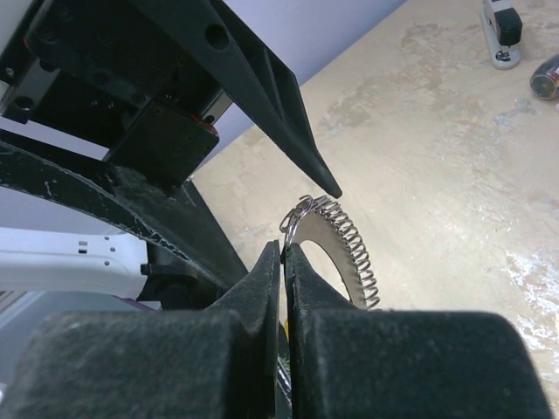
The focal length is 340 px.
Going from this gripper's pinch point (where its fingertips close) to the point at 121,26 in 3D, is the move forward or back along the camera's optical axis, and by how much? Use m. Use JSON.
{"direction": "back", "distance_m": 0.021}

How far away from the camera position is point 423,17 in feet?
2.150

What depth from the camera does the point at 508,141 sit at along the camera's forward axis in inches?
18.22

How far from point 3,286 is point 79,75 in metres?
0.302

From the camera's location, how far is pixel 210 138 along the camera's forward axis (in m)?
0.192

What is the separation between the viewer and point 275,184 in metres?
0.590

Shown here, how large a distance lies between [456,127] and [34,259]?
21.91 inches

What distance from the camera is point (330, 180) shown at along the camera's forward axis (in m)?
0.150

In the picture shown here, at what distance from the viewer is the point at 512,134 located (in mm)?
466

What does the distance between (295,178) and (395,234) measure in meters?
0.196

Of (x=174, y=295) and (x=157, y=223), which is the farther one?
(x=174, y=295)

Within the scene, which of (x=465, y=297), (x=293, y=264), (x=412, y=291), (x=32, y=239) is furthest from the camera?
(x=412, y=291)

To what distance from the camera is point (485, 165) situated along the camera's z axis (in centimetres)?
46.0

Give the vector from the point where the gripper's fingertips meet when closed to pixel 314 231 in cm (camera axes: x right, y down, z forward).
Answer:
(1.7, -0.6, 3.7)

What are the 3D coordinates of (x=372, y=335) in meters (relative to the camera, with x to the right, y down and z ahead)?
(0.008, 0.012, 0.033)

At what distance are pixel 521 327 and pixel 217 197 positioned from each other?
48.5cm

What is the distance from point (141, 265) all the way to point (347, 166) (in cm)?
33.7

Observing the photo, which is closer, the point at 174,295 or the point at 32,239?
the point at 32,239

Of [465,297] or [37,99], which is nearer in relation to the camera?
[37,99]

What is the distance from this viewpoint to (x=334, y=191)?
6.00 inches

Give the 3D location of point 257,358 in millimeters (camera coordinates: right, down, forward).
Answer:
(-4, 21, 50)

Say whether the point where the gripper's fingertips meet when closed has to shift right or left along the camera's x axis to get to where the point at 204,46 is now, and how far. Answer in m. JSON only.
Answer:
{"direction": "left", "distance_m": 0.029}

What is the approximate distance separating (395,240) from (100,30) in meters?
0.410

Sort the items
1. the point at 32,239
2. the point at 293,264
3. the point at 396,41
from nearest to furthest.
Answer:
the point at 293,264, the point at 32,239, the point at 396,41

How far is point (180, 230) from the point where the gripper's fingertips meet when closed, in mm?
52

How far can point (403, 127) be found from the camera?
1.787 feet

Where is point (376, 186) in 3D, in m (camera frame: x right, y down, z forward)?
(0.135, -0.041, 0.511)
